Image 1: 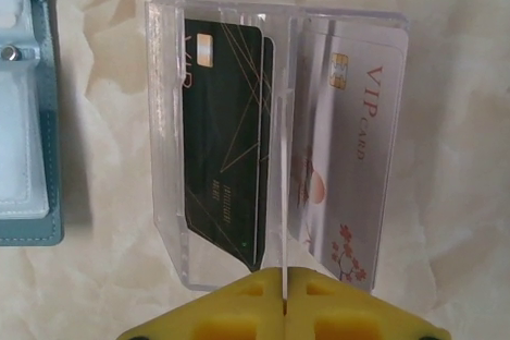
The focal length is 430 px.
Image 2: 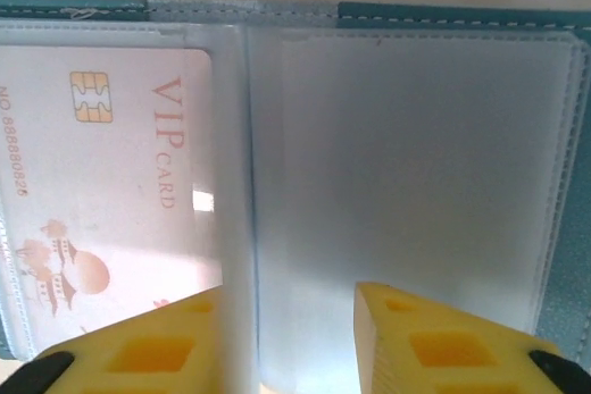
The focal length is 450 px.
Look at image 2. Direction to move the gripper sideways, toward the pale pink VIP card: left.
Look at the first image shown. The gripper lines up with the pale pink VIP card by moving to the right.
